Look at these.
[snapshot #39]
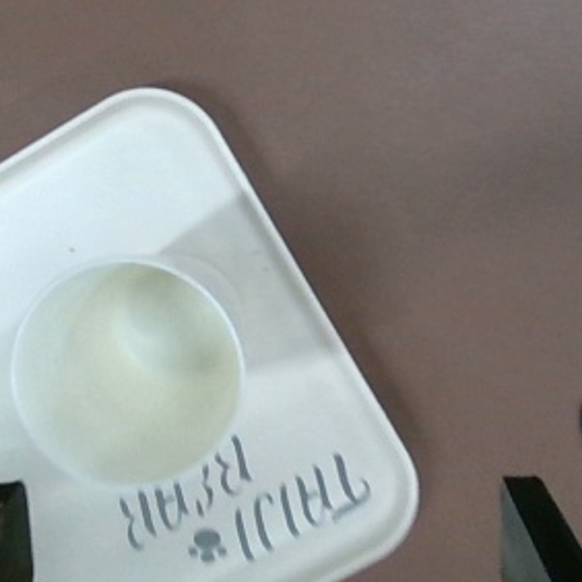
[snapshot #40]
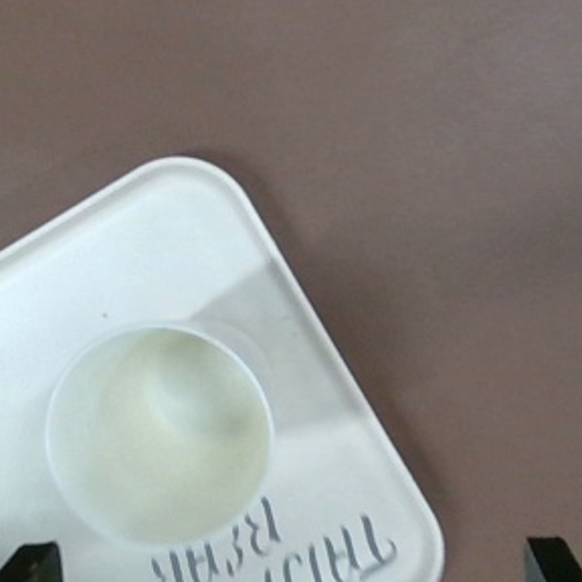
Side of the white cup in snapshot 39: left.
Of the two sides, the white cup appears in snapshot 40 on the left.
